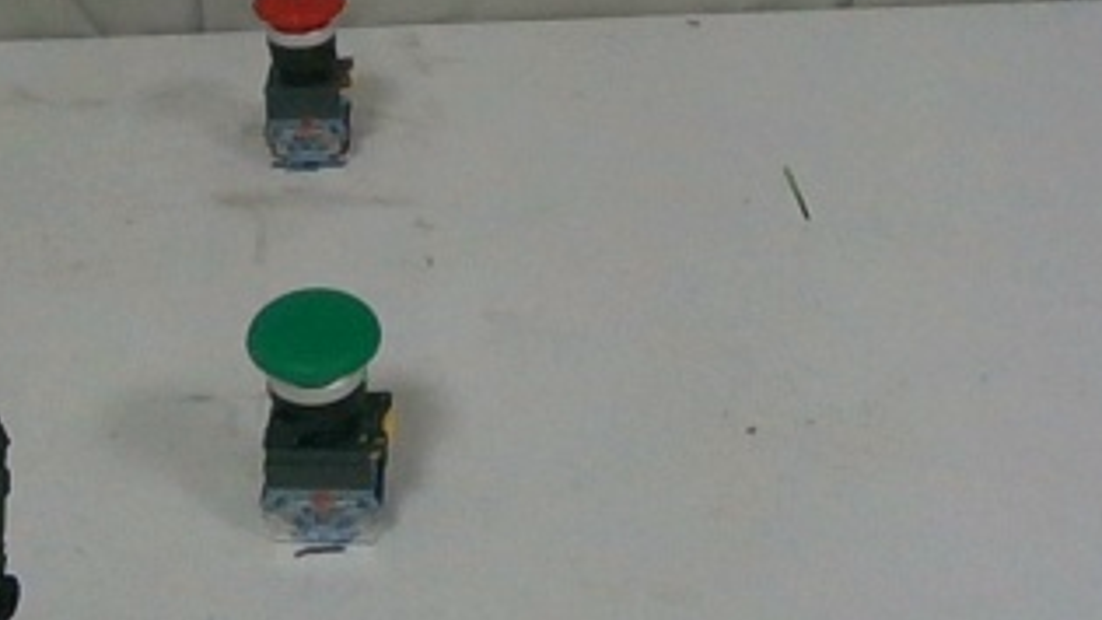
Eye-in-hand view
Question: Scanning upward from the bottom edge of the image, which of the red-capped button at 292,5 or the green button at 316,338 do you hit first?
Answer: The green button

Question: If the green button at 316,338 were pushed sideways toward the image's middle, would it go right or left?
Answer: Right

Question: If the camera had to face away from the red-capped button at 292,5, which way would it rotate, right or left?
Answer: Right

